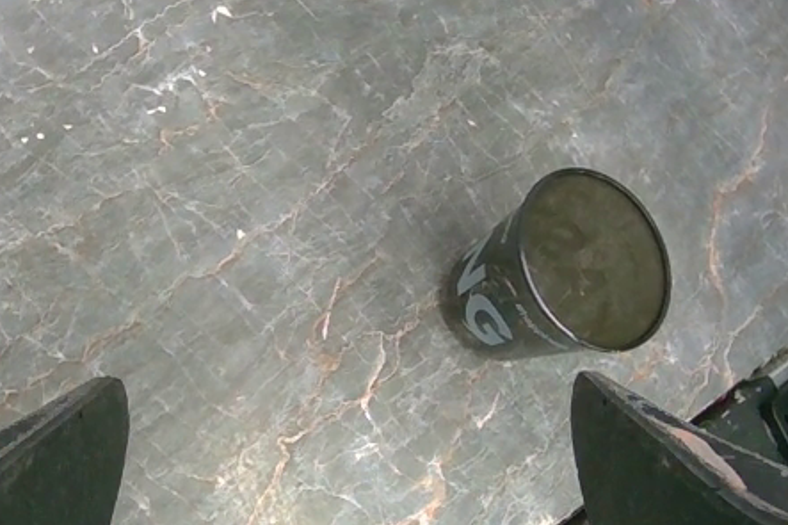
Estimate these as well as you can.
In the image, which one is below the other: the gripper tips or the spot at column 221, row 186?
The gripper tips.

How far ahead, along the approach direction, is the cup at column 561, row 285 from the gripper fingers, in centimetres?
13.6 cm.

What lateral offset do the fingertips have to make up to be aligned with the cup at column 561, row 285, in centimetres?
9.3 cm to the right.

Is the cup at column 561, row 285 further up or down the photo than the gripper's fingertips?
Up.

